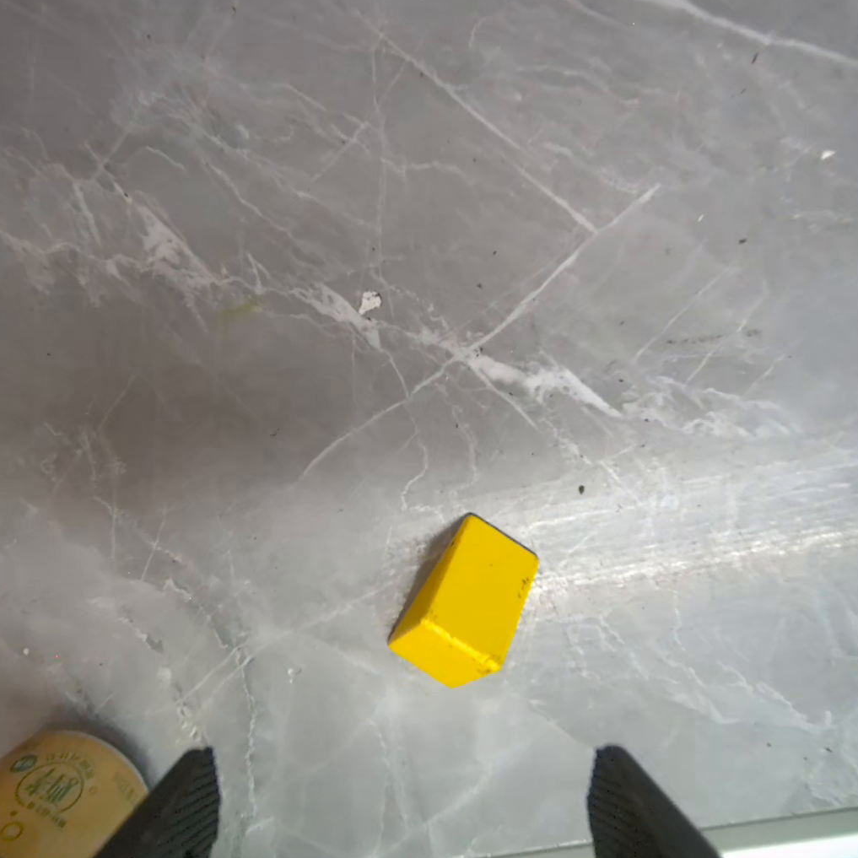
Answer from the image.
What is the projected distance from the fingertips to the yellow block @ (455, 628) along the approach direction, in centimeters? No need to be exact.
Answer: Approx. 7 centimeters.
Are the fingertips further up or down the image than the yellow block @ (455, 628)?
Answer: Down.
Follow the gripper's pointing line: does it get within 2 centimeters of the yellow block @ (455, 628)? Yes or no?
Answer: No.
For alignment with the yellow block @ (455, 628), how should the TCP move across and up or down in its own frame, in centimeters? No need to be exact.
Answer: Right by 2 centimeters, down by 3 centimeters.
